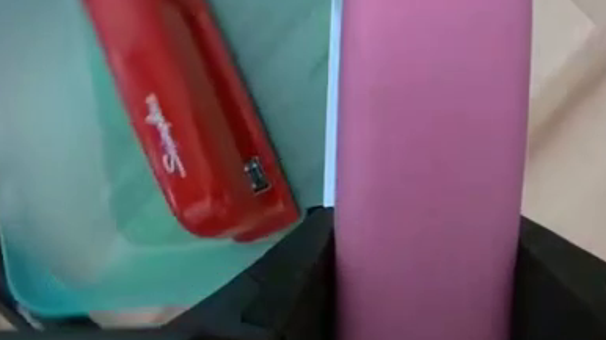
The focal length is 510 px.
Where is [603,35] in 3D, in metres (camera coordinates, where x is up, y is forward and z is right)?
(0.066, 0.229, 0.147)

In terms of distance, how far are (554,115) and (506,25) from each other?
0.614 feet

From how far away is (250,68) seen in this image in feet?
0.896

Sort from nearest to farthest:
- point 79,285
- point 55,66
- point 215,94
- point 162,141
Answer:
point 162,141, point 215,94, point 79,285, point 55,66

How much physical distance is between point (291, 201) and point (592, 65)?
0.166 m

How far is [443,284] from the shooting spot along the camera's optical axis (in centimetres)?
8.1

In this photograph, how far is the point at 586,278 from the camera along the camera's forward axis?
0.068 metres

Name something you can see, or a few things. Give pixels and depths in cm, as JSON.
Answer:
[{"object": "red stapler", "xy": [175, 148], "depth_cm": 22.2}]

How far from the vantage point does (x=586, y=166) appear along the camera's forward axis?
0.240 meters

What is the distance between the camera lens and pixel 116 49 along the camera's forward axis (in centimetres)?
23.0

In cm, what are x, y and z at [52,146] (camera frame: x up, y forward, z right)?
(1.4, 30.8, -14.0)

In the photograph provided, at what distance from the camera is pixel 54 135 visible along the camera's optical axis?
0.306 meters

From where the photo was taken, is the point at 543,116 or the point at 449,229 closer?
the point at 449,229

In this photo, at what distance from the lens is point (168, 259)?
296 mm

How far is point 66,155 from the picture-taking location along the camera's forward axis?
0.306 meters

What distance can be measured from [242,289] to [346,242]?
0.065 feet

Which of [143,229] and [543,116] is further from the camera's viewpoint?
[143,229]

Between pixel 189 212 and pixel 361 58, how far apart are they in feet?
0.516
